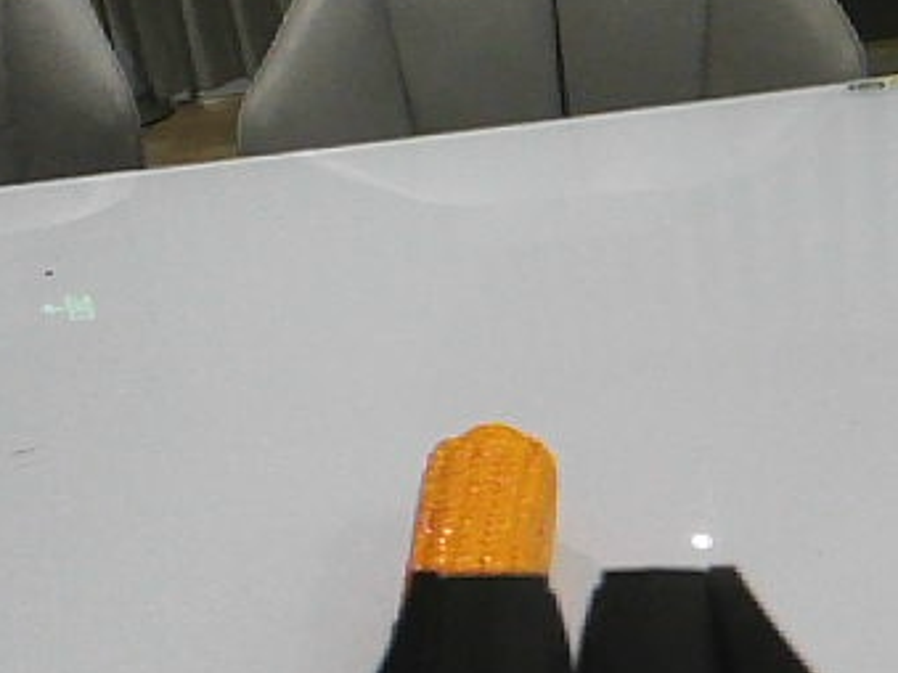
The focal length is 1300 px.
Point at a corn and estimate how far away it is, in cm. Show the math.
Position in the image: (491, 480)
Edges: (419, 500), (554, 500)
Size in the image = 554 - 419 = 135 px
Physical size ≈ 4.3 cm
Distance from the camera = focal length · physical size / size in the image = 1300 · 4.3 / 135 = 41.4 cm
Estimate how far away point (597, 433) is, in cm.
51.4
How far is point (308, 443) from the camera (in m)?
0.53
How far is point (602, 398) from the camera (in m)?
0.54
